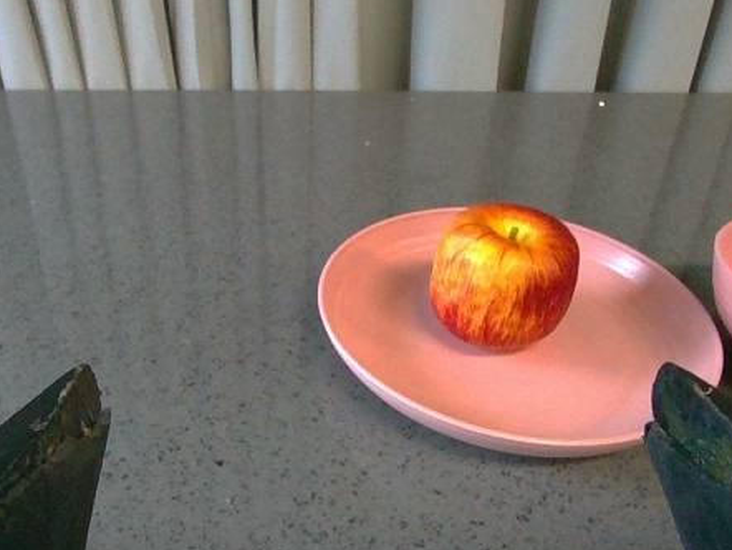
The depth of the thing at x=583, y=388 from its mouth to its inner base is 1 inch.
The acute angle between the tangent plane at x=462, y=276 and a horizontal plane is 76 degrees.
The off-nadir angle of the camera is 57 degrees.
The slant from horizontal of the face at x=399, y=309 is 7 degrees.
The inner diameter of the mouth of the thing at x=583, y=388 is 7 inches.
